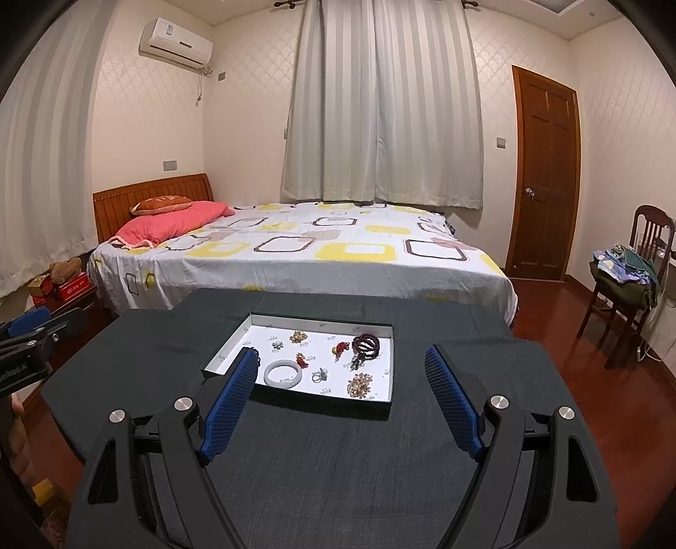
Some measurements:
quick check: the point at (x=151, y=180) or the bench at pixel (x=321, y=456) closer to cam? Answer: the bench at pixel (x=321, y=456)
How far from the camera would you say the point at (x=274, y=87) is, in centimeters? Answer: approx. 177.1 cm
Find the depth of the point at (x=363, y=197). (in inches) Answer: approx. 77.6 in
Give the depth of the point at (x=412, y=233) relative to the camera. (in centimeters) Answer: approx. 115.0 cm
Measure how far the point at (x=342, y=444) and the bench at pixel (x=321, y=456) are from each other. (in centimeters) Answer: approx. 3.4 cm
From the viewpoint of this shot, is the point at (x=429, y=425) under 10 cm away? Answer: no
